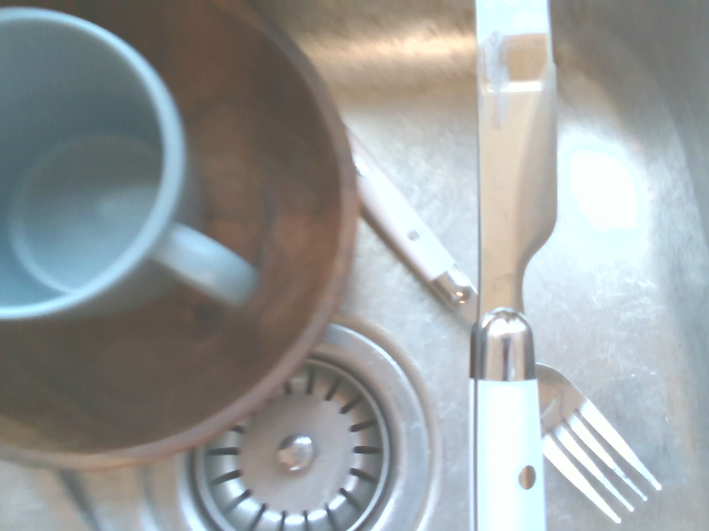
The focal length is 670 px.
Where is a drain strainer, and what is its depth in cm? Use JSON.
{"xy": [298, 450], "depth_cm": 27.5}
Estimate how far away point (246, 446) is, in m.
0.275
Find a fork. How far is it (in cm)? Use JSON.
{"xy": [593, 437], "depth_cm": 26.7}
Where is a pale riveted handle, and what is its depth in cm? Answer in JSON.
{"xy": [403, 228], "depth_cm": 27.4}
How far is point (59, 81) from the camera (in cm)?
22.6
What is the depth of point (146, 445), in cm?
21.3
